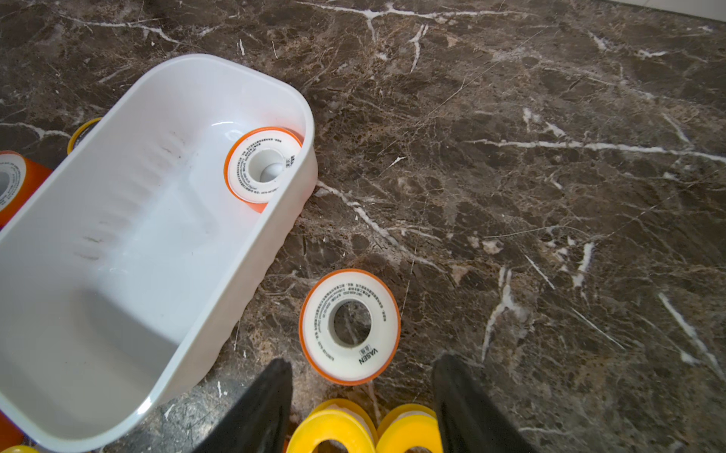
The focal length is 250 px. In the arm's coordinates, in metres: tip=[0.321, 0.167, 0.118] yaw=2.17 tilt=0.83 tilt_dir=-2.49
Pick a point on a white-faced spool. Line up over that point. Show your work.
White-faced spool: at (350, 327)
Where the gripper would land: (369, 352)
Error right in the picture ≈ -0.016 m
Error up in the picture ≈ 0.015 m
Picture right, in the arm's axes = (cos(yaw), sin(yaw)) = (cos(2.17), sin(2.17)) = (-0.564, 0.826)
Picture up, in the arm's axes = (-sin(yaw), cos(yaw)) = (-0.826, -0.564)
Move = error right * picture right + error up * picture up = -0.016 * (-0.564, 0.826) + 0.015 * (-0.826, -0.564) = (-0.003, -0.022) m
Target = tip + move = (0.321, 0.167) + (-0.003, -0.022) = (0.318, 0.145) m
Length of the move = sqrt((-0.003)^2 + (-0.022)^2) = 0.022 m
Lined up already (within 0.02 m)? 0.022 >= 0.02, so no
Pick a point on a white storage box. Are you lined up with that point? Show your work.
White storage box: at (129, 219)
Where the gripper would land: (369, 352)
Error right in the picture ≈ -0.221 m
Error up in the picture ≈ 0.098 m
Picture right, in the arm's axes = (cos(yaw), sin(yaw)) = (cos(2.17), sin(2.17)) = (-0.564, 0.826)
Picture up, in the arm's axes = (-sin(yaw), cos(yaw)) = (-0.826, -0.564)
Move = error right * picture right + error up * picture up = -0.221 * (-0.564, 0.826) + 0.098 * (-0.826, -0.564) = (0.044, -0.238) m
Target = tip + move = (0.321, 0.167) + (0.044, -0.238) = (0.365, -0.071) m
Length of the move = sqrt(0.044^2 + (-0.238)^2) = 0.242 m
Lined up (within 0.02 m)? 0.242 >= 0.02, so no
